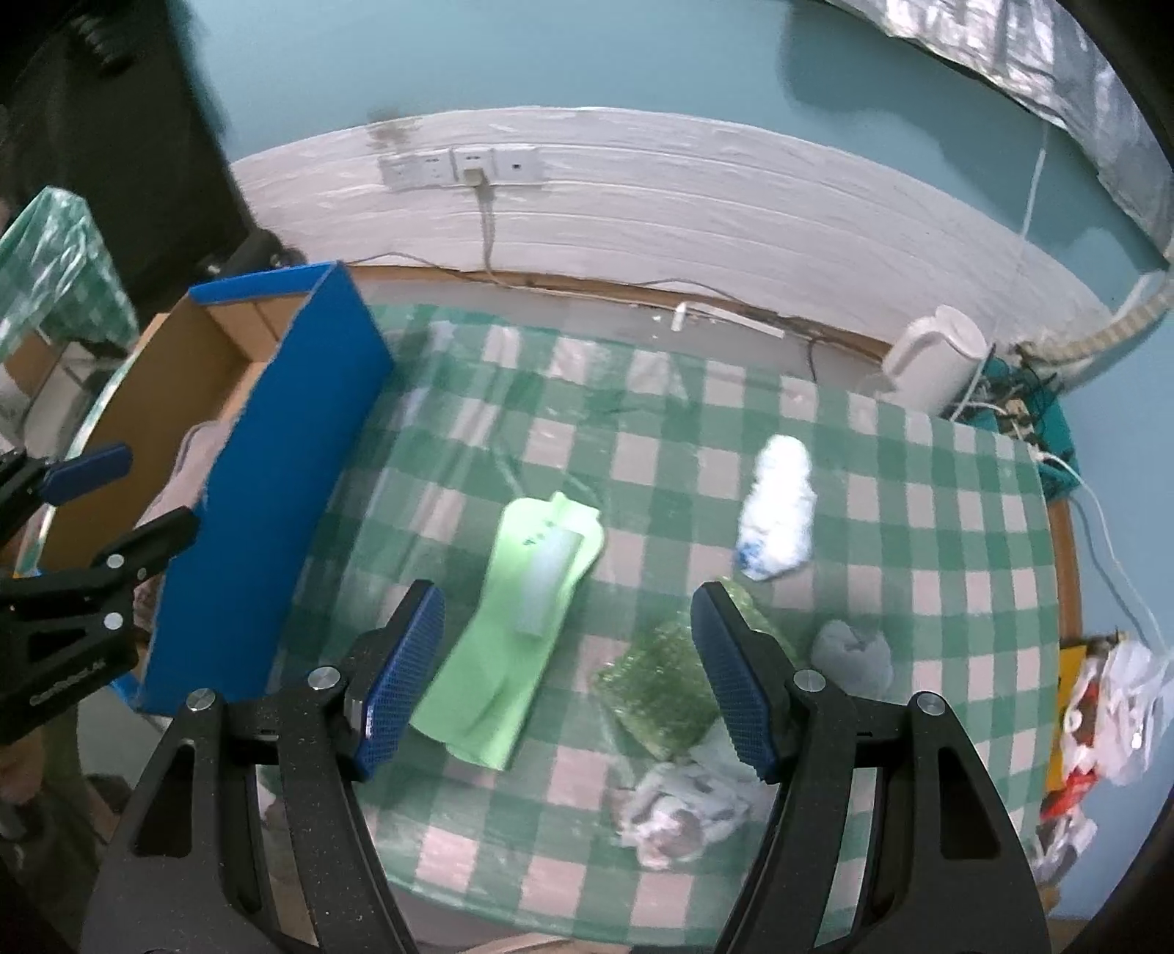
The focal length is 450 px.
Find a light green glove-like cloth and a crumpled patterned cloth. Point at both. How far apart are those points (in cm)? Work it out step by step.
Light green glove-like cloth: at (514, 624), depth ≈ 25.4 cm
Crumpled patterned cloth: at (683, 808), depth ≈ 16.6 cm
Offset across the image ≈ 11.0 cm
Depth offset = 25.4 - 16.6 = 8.8 cm
Straight-line distance = sqrt(offset across the image^2 + depth offset^2) = sqrt(11.0^2 + 8.8^2) = 14.1 cm
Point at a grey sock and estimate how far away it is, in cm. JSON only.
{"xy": [855, 654], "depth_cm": 20.8}
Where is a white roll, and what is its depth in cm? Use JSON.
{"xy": [778, 514], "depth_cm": 24.3}
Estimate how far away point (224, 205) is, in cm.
74.9
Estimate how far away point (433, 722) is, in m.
0.225
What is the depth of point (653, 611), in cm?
26.5
